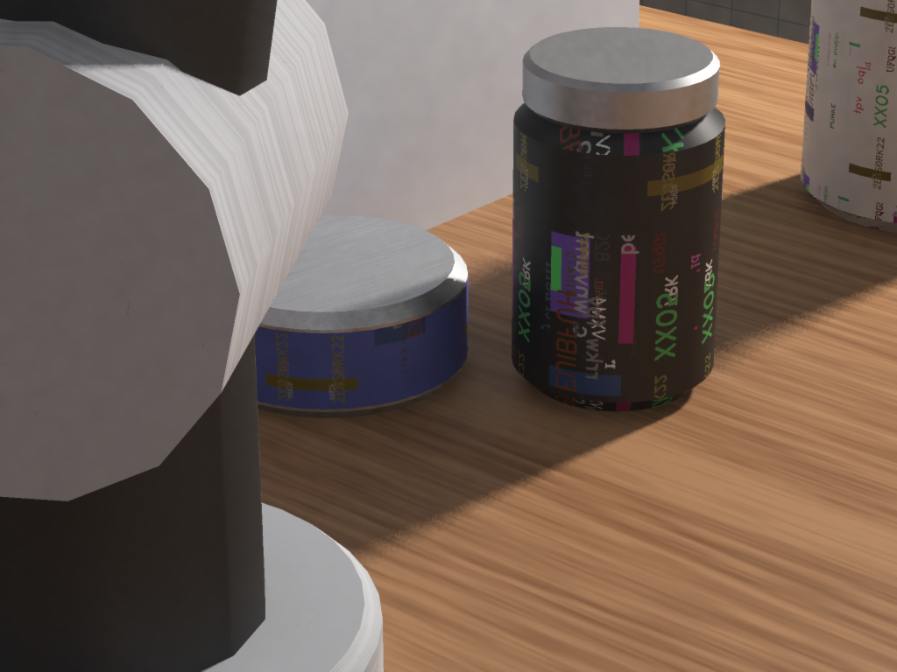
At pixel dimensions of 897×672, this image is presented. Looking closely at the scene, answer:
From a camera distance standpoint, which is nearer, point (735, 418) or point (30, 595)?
point (30, 595)

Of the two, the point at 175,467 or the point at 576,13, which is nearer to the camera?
the point at 175,467

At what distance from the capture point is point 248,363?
0.507 metres

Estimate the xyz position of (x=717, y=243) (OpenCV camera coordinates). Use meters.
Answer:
(0.081, -0.028, 0.706)

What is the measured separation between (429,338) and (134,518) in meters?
0.225

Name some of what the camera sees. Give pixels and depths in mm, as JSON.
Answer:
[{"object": "jar", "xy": [617, 217], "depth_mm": 679}]

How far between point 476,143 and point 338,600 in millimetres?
336

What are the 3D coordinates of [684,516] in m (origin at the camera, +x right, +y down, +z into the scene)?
(0.065, 0.050, 0.652)

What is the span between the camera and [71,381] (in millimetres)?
459

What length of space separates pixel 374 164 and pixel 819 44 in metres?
0.165

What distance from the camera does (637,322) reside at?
27.28 inches

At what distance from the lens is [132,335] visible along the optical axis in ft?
1.484

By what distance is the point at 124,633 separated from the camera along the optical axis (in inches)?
19.86

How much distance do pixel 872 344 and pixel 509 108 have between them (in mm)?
178

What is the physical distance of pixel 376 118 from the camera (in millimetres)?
807

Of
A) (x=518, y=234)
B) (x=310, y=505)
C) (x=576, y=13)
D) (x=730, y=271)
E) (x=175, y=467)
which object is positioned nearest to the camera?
(x=175, y=467)

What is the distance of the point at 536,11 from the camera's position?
2.814 feet

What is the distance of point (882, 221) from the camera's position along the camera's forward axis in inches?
32.90
